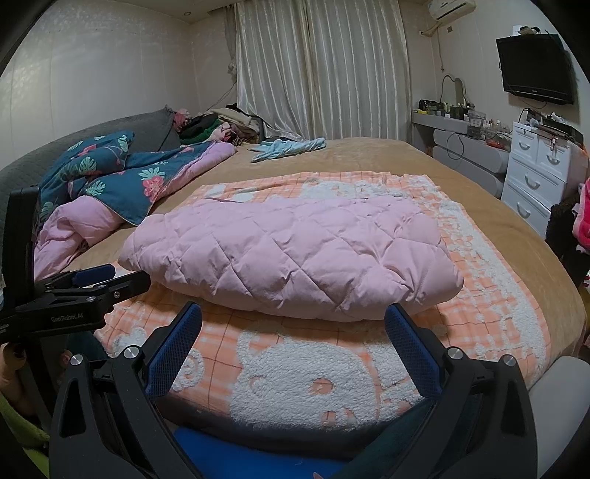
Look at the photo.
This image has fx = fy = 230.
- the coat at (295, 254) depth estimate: 11.7 inches
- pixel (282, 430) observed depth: 8.4 inches
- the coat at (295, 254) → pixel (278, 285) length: 1.8 inches
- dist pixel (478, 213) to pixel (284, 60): 111.6 inches
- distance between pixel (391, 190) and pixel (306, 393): 24.9 inches
